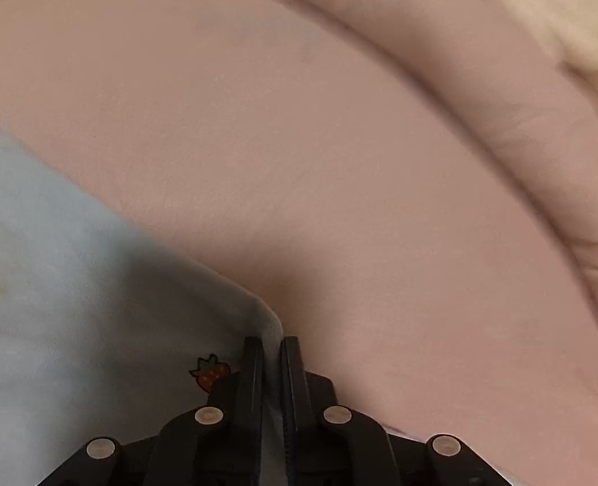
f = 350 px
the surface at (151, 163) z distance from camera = 12.8 cm.
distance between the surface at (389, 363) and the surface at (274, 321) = 5.7 cm.
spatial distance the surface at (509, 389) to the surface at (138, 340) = 17.6 cm.
